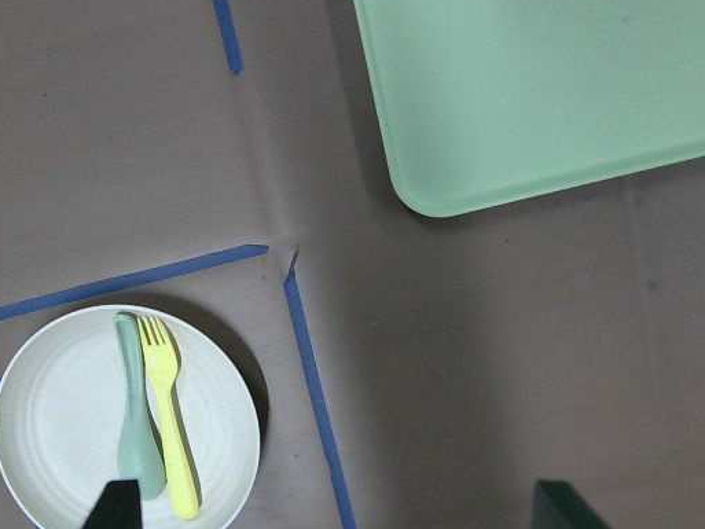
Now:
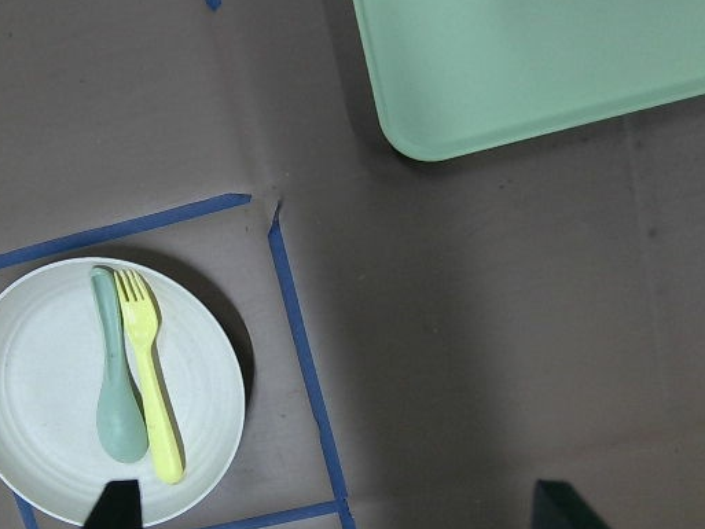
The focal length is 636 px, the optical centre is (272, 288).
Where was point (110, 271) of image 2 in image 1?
[134, 317]
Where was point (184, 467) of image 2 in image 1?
[200, 505]
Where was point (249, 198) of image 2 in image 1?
[266, 249]
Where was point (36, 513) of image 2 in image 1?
out of view
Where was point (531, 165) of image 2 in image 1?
[535, 221]
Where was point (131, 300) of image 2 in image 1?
[152, 344]
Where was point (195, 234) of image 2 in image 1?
[215, 282]
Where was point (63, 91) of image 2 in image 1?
[93, 147]
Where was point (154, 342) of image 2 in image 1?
[174, 385]
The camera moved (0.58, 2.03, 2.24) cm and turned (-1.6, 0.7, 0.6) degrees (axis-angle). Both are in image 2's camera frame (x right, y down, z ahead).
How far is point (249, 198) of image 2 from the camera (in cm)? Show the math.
In image 1: (266, 249)
Lens distortion: small
With the camera's turn undone = (266, 249) rotated by (1.6, -0.7, -0.6) degrees = (258, 231)
Parallax in y = 231 - 198 = 33 px
Pixels from centre = 231 - 288 = -57 px
Depth = (focal length * move down - pixels from centre * move ahead) / parallax = (636 * 2.03 - (-57) * 2.24) / 33 = (1291.08 - (-127.68)) / 33 = 1418.76 / 33 = 43.0 cm
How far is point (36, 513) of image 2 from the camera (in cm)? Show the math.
In image 1: out of view, so can't triangulate
Estimated depth ≈ 49.2 cm
